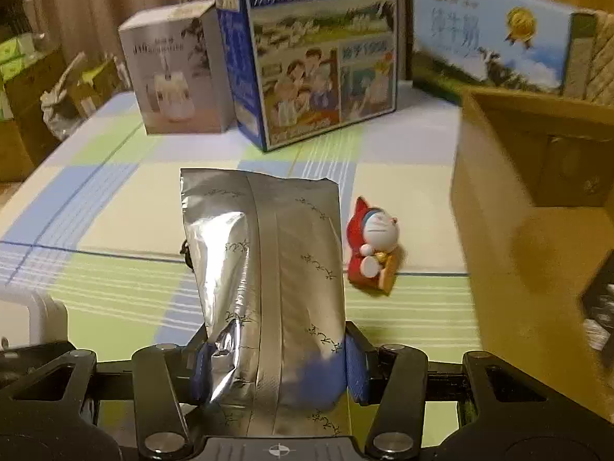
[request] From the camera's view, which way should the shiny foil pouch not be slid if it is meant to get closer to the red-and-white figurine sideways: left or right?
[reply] left
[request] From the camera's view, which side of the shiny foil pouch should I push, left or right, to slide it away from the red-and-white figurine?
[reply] right
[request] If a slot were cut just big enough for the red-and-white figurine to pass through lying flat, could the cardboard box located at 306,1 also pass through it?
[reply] no
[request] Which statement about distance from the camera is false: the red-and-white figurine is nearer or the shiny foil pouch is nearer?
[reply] the red-and-white figurine is nearer
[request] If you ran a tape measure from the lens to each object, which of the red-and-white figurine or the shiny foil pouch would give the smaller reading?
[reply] the shiny foil pouch
